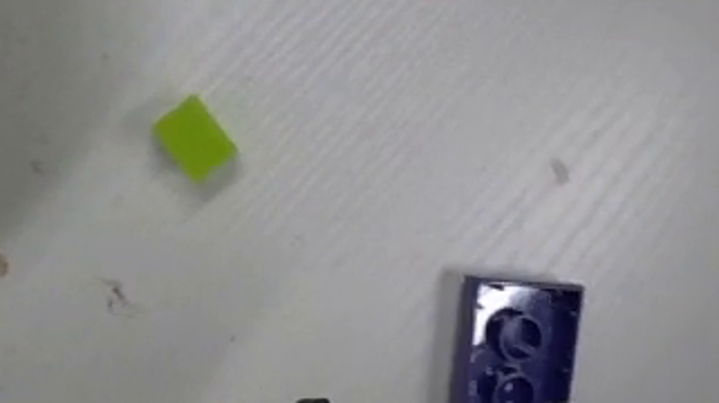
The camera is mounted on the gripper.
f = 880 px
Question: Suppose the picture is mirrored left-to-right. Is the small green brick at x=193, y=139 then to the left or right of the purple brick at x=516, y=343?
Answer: right

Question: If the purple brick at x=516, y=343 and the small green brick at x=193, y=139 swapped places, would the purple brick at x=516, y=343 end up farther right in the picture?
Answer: no

